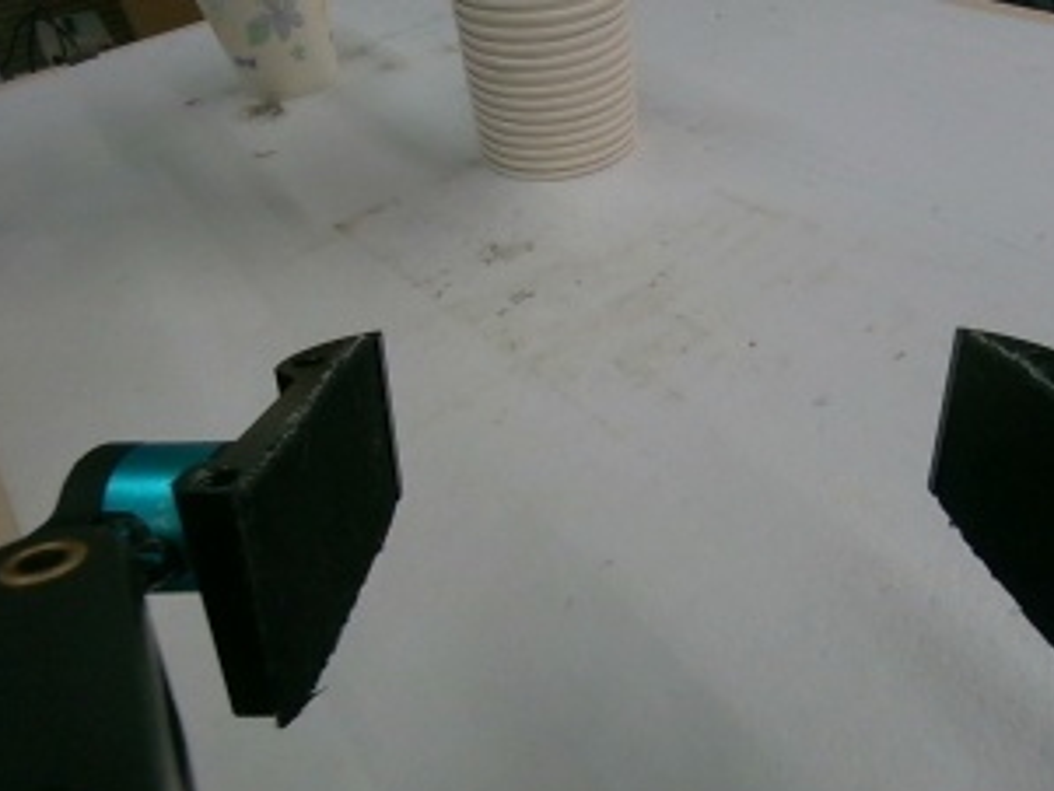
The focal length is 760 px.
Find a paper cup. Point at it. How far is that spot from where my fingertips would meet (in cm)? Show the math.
Where the fingertips would meet: pixel (665, 463), depth: about 11.2 cm
Paper cup: pixel (274, 61), depth: about 39.9 cm
Ahead = object depth - fingertip depth = 39.9 - 11.2 = 28.7 cm
Right of the fingertips: about -18.3 cm
Down from the fingertips: about -19.5 cm
Straight-line distance = sqrt(ahead^2 + right^2 + down^2) = sqrt(28.7^2 + (-18.3)^2 + (-19.5)^2) = 39.2 cm
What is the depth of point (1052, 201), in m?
0.284
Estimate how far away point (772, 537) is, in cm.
19.1
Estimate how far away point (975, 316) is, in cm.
24.2
